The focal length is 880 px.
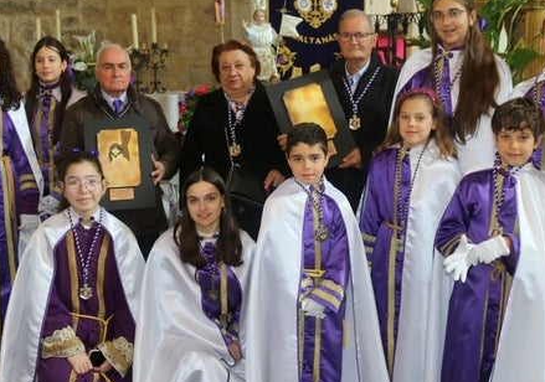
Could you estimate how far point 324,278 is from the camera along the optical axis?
11.9 feet

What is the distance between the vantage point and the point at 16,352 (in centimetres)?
381

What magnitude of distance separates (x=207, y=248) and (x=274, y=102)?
0.74 metres

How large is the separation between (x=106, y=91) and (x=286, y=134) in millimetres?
997

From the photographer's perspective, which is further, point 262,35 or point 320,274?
point 262,35

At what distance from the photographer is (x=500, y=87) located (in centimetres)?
393

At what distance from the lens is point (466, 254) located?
10.5 feet

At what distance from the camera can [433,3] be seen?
3.90 m

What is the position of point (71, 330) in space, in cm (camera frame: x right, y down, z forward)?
(-88, 61, 384)

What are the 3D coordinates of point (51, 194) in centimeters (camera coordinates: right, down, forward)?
(-117, 2, 461)

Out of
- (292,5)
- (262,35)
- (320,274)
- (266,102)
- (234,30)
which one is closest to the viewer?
(320,274)

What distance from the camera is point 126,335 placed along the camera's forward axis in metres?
3.99

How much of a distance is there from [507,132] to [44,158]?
259 cm

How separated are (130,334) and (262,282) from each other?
752mm

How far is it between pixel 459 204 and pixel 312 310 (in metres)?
0.72

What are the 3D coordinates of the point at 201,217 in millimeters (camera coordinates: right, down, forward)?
(-308, 116, 3814)

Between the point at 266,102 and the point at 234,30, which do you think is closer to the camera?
the point at 266,102

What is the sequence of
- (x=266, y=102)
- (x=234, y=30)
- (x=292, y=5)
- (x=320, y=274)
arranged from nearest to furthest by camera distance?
(x=320, y=274), (x=266, y=102), (x=292, y=5), (x=234, y=30)

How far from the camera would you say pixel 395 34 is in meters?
5.72

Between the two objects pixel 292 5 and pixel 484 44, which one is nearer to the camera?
pixel 484 44

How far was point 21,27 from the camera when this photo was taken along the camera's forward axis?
31.1ft

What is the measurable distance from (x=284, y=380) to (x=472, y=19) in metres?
1.75

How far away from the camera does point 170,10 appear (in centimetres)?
885
